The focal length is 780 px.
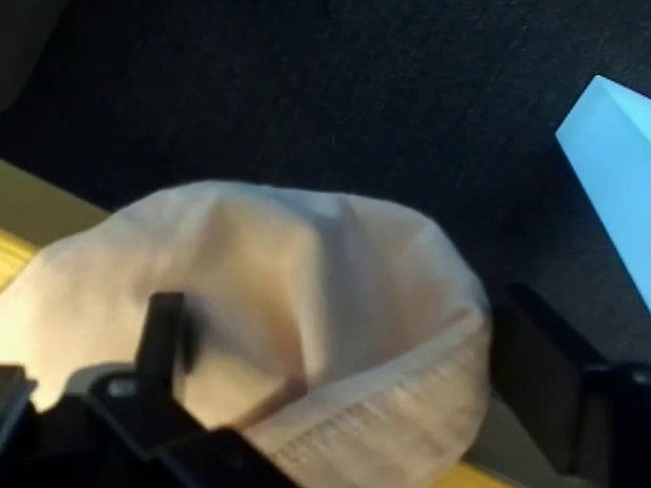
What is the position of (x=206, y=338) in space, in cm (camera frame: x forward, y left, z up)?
(15.0, 2.3, -1.9)

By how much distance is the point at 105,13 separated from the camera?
84.9 cm

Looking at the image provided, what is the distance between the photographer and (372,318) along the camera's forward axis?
0.159 m

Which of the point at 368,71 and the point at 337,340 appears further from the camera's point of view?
the point at 368,71

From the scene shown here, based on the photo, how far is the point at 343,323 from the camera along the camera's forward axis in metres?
0.154

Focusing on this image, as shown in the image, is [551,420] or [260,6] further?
[260,6]

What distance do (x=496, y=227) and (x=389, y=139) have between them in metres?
0.159

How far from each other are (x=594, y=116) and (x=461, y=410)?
2.291ft

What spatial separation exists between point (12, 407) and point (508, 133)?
32.06 inches

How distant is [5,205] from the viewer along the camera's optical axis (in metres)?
0.166

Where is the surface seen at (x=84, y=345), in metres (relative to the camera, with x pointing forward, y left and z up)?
(0.153, 0.049, -0.021)

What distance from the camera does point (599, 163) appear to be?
0.729 meters

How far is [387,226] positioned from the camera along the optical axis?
0.173 meters

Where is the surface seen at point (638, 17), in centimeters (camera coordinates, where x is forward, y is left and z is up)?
(82.1, -30.4, 22.3)

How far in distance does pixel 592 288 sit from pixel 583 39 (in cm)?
28.3

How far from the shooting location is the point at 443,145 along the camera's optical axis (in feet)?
2.895

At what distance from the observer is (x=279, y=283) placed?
157 mm

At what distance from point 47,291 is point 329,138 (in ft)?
2.458

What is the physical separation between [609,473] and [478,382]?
0.060 metres

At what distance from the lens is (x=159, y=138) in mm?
906
